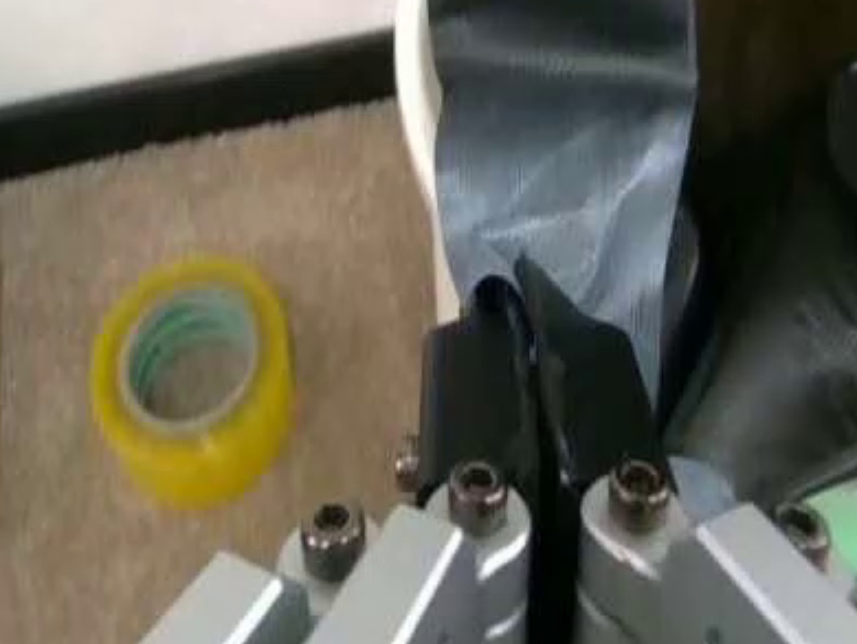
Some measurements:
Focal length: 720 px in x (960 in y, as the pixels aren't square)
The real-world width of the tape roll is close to 0.121 metres.
